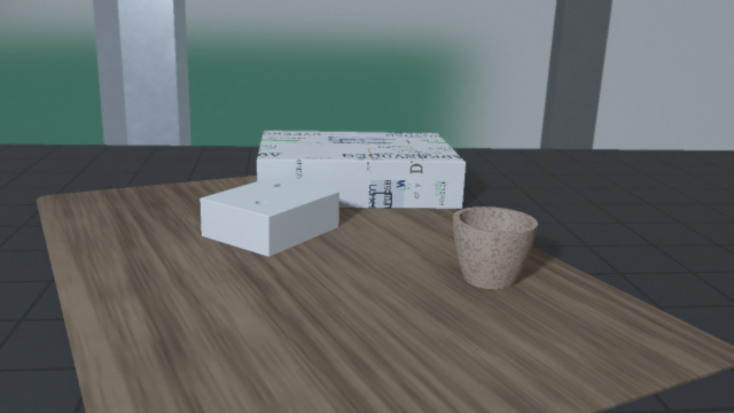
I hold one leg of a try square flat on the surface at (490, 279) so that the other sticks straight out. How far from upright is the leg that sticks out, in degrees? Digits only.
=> 70
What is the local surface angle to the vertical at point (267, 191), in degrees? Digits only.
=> 90
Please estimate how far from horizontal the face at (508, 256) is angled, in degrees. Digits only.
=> 78
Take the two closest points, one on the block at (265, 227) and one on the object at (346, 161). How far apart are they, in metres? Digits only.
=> 0.006
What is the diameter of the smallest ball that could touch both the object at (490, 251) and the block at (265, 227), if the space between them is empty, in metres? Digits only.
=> 0.111
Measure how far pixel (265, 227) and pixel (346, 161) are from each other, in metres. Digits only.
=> 0.127
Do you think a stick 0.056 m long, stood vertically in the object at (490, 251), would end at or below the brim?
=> no
